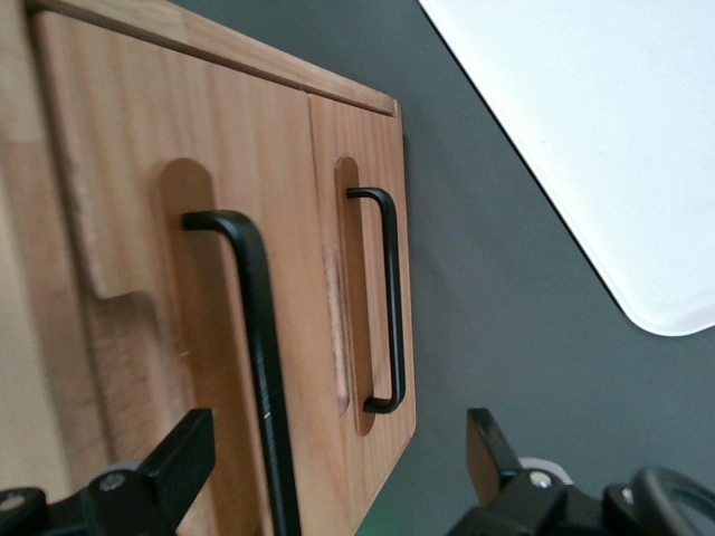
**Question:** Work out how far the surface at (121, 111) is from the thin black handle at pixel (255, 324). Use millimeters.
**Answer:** 88 millimeters.

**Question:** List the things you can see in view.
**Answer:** A wooden cabinet, two black handles, a white panel with a rounded corner, a grey surface and black gripper parts are in view.

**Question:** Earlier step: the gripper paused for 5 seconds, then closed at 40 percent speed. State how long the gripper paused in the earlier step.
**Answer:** 5 seconds

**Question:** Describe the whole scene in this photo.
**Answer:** A light wooden cabinet with black bar handles stands on the left against a dark grey surface. A white panel with a rounded corner fills the upper right. Black gripper parts reach in from the bottom edge.

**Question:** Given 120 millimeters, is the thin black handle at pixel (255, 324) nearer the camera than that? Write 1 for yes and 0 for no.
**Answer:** 0

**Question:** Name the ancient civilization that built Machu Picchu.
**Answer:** The Inca

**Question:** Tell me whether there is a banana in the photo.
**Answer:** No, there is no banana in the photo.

